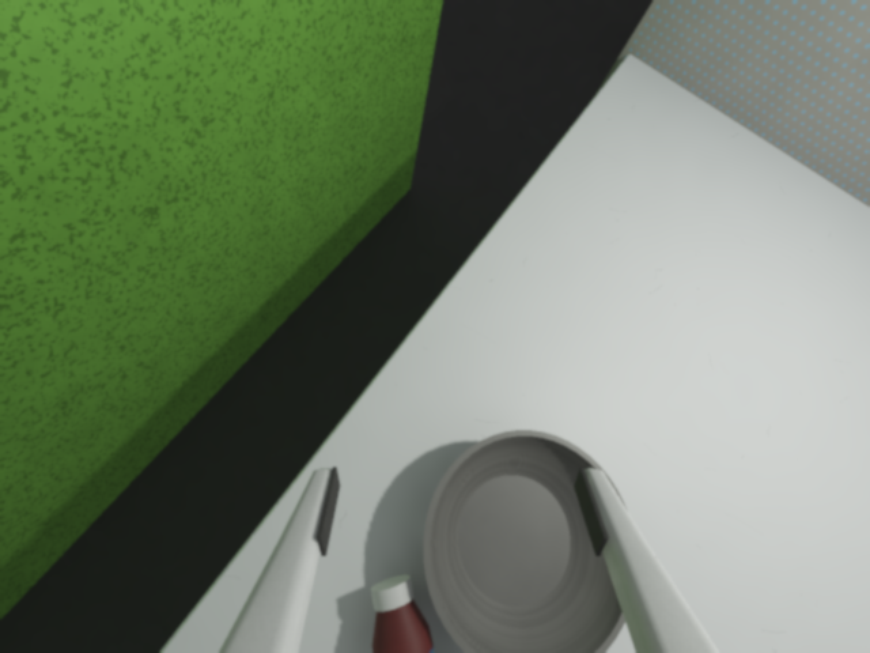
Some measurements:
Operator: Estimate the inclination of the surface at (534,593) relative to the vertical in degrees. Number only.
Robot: 89
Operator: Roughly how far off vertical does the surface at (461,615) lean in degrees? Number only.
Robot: 35
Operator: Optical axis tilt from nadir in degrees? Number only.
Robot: 22
